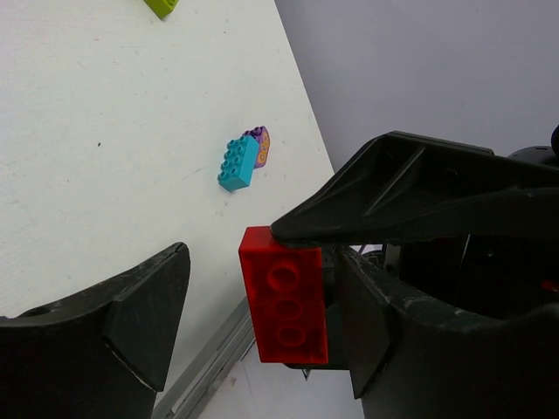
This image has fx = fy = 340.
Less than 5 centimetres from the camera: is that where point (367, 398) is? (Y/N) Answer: N
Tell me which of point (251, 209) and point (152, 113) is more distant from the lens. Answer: point (251, 209)
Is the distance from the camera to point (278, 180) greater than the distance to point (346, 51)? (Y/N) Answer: N
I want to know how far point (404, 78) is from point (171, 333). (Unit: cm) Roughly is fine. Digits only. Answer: 63
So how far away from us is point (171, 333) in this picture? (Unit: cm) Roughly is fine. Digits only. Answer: 12
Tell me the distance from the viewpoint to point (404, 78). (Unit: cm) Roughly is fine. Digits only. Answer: 61
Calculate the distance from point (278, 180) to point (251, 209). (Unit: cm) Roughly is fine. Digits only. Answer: 9
